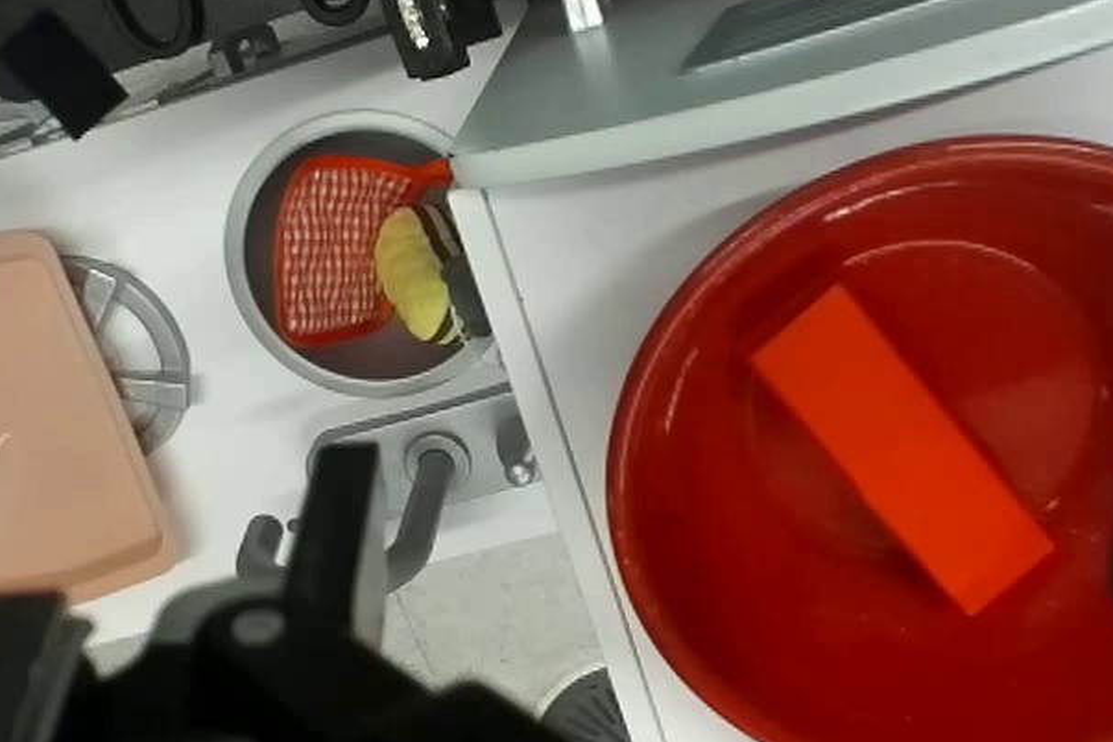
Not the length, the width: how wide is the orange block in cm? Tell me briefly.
About 2.8 centimetres.
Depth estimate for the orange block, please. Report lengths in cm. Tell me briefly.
About 32.6 centimetres from the camera.
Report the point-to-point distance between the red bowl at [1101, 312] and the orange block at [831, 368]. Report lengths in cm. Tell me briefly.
Just about 6.8 centimetres.
